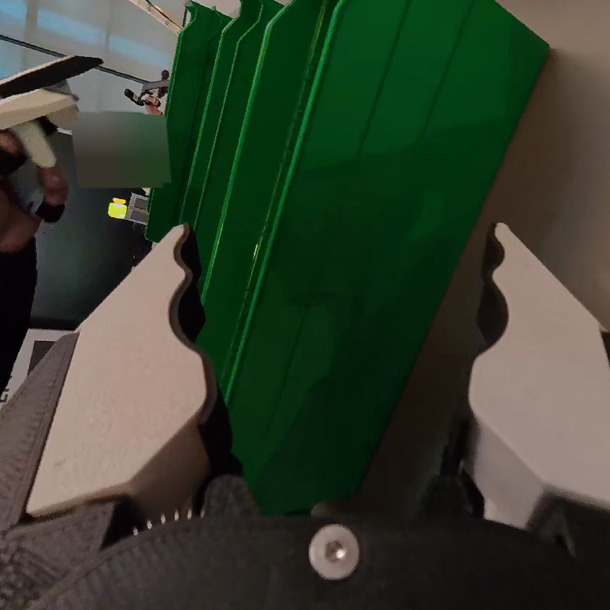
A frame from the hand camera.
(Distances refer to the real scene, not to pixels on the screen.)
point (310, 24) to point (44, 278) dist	4.22 m.
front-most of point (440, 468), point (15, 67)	Point (440, 468).
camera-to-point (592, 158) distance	0.15 m.
